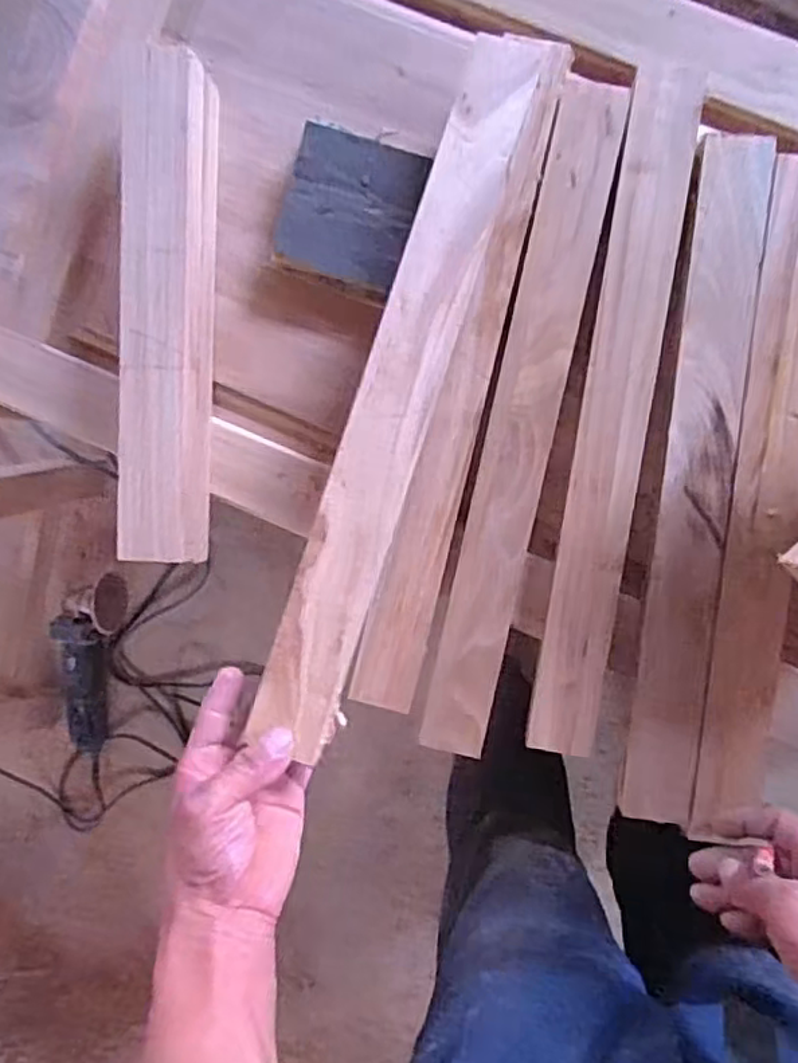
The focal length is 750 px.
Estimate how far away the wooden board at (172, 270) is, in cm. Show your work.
Endpoints: (172, 42), (159, 564)
Real span ≈ 37.7 cm
Span in pixels = √((172 − 159)² + (564 − 42)²) = 522 px
Distance = focal length × real span / span in pixels = 750 × 37.7 / 522 = 54.2 cm
